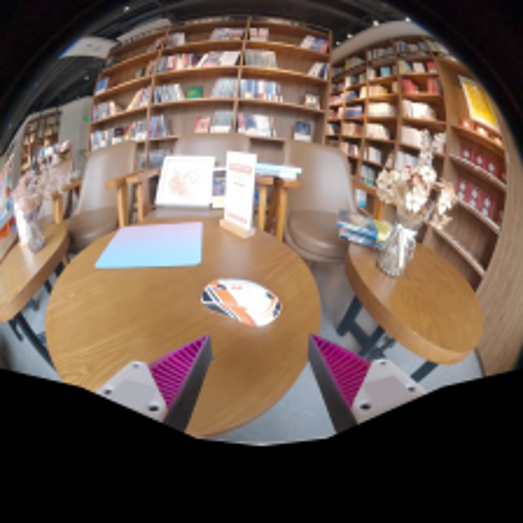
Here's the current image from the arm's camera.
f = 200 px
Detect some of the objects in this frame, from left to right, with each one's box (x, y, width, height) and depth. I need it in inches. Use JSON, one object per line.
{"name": "pink blue mouse pad", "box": [96, 222, 107, 47], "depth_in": 17.1}
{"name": "brown leather chair", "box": [128, 133, 122, 89], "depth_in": 38.6}
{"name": "white framed picture", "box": [156, 156, 59, 49], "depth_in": 37.5}
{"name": "book", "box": [194, 117, 16, 16], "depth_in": 66.7}
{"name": "book", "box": [210, 110, 23, 23], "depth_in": 60.4}
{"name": "white table sign", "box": [219, 152, 38, 86], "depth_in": 18.0}
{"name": "brown leather chair", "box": [285, 140, 70, 122], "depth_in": 42.8}
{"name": "book", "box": [294, 121, 19, 21], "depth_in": 66.7}
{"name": "book", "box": [304, 91, 16, 19], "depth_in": 58.0}
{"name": "book", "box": [336, 210, 56, 33], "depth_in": 23.7}
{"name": "book", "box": [339, 229, 39, 18], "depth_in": 22.3}
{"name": "glass flower vase", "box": [376, 208, 49, 70], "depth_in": 16.0}

